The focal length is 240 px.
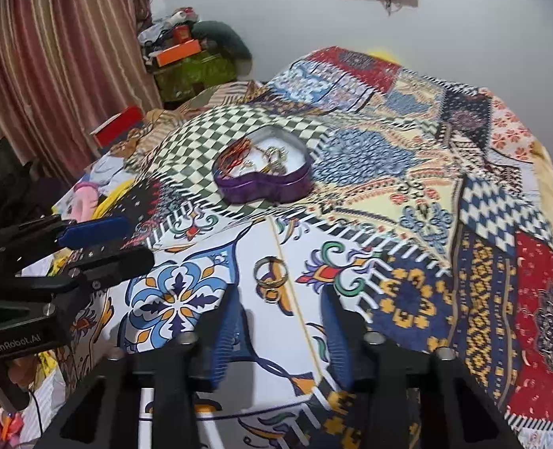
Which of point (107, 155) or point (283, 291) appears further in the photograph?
point (107, 155)

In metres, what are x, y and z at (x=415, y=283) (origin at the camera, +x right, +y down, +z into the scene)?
(0.087, 0.036, 0.132)

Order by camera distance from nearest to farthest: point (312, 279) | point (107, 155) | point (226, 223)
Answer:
point (312, 279), point (226, 223), point (107, 155)

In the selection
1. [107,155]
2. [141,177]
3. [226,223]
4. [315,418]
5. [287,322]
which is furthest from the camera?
[107,155]

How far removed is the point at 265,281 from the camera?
0.151 metres

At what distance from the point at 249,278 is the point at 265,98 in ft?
1.300

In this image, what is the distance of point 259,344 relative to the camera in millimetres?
120

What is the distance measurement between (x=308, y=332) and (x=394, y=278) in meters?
0.061

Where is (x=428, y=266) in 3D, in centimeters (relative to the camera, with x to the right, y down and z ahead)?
(10.1, 2.7, 13.9)

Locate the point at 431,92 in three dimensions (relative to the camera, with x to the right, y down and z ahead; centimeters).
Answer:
(41.4, -35.7, 48.9)

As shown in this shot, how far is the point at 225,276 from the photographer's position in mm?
156

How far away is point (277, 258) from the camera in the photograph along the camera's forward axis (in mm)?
161

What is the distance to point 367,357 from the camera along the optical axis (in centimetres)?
6.9

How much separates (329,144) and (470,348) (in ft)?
0.825

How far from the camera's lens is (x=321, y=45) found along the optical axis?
1152 mm

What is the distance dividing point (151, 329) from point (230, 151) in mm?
196

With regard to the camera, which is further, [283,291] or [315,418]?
[283,291]

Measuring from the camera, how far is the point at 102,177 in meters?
0.682

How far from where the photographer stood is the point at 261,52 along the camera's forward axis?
4.468ft

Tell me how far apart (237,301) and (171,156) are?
274 mm

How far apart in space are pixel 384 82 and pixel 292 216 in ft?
1.855

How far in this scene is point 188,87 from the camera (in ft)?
4.334
